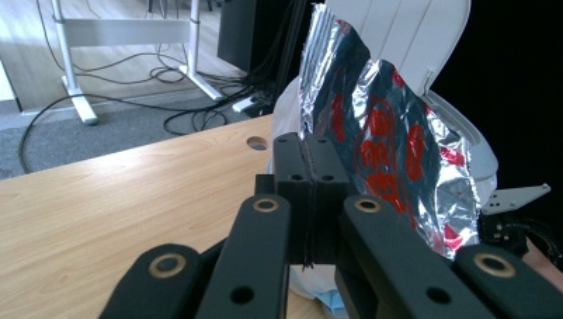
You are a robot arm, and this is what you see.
Going straight from the white lid @ (x=403, y=30) to the surface at (x=73, y=54) covers 237cm.
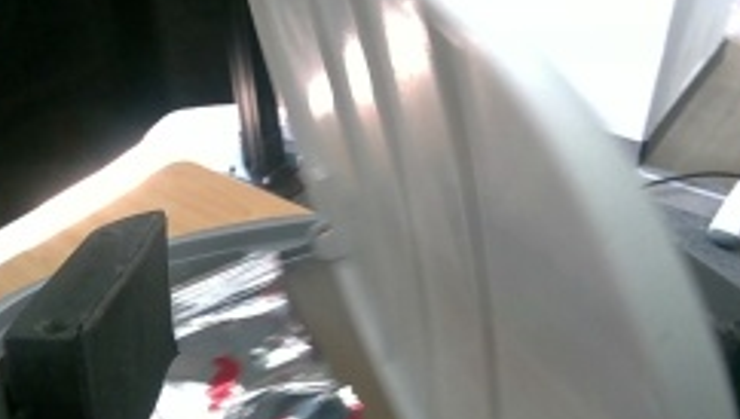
Going straight from the surface at (x=175, y=188) to the surface at (x=62, y=307) covers 65cm.
